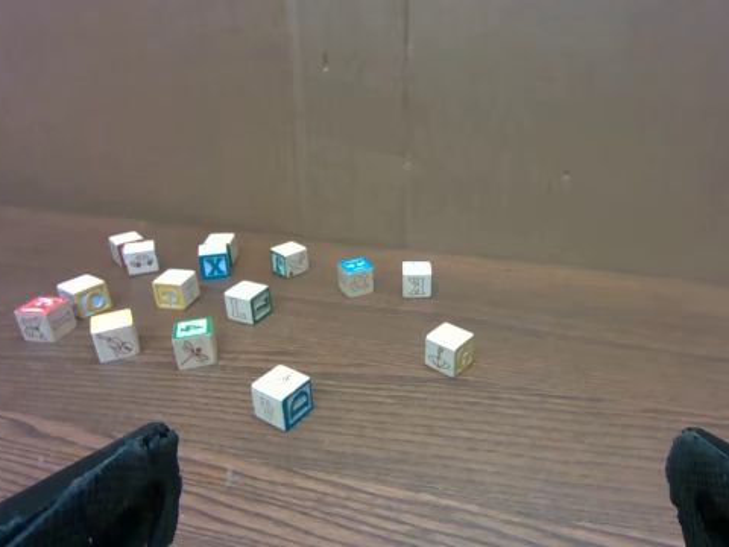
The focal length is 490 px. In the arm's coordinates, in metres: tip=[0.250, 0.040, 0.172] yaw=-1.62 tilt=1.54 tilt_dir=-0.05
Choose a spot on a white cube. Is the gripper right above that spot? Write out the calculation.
White cube: pixel (447, 341)
Where the gripper would land: below the picture
Offset right in the picture ≈ 0.013 m
Offset up in the picture ≈ 0.269 m
Picture right, in the arm's axes = (cos(yaw), sin(yaw)) = (cos(-1.62), sin(-1.62)) = (-0.049, -0.999)
Picture up, in the arm's axes = (-sin(yaw), cos(yaw)) = (0.999, -0.049)
Move = offset right · picture right + offset up · picture up = 0.013 · (-0.049, -0.999) + 0.269 · (0.999, -0.049) = (0.268, -0.026) m
Goal = tip + move = (0.250, 0.040) + (0.268, -0.026) = (0.518, 0.014) m
Distance to move = √(0.268² + (-0.026)²) = 0.269 m
Lined up (within 0.02 m)? 0.269 ≥ 0.02, so no
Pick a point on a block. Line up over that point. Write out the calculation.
Block: pixel (281, 388)
Where the gripper would land: below the picture
Offset right in the picture ≈ -0.104 m
Offset up in the picture ≈ 0.203 m
Picture right, in the arm's axes = (cos(yaw), sin(yaw)) = (cos(-1.62), sin(-1.62)) = (-0.049, -0.999)
Picture up, in the arm's axes = (-sin(yaw), cos(yaw)) = (0.999, -0.049)
Move = offset right · picture right + offset up · picture up = -0.104 · (-0.049, -0.999) + 0.203 · (0.999, -0.049) = (0.208, 0.094) m
Goal = tip + move = (0.250, 0.040) + (0.208, 0.094) = (0.458, 0.134) m
Distance to move = √(0.208² + 0.094²) = 0.228 m
Lined up before moving (within 0.02 m)? 0.228 ≥ 0.02, so no
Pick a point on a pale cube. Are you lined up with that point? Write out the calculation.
Pale cube: pixel (248, 295)
Where the gripper would land: below the picture
Offset right in the picture ≈ -0.175 m
Offset up in the picture ≈ 0.337 m
Picture right, in the arm's axes = (cos(yaw), sin(yaw)) = (cos(-1.62), sin(-1.62)) = (-0.049, -0.999)
Picture up, in the arm's axes = (-sin(yaw), cos(yaw)) = (0.999, -0.049)
Move = offset right · picture right + offset up · picture up = -0.175 · (-0.049, -0.999) + 0.337 · (0.999, -0.049) = (0.345, 0.158) m
Goal = tip + move = (0.250, 0.040) + (0.345, 0.158) = (0.595, 0.198) m
Distance to move = √(0.345² + 0.158²) = 0.379 m
Lined up (within 0.02 m)? 0.379 ≥ 0.02, so no
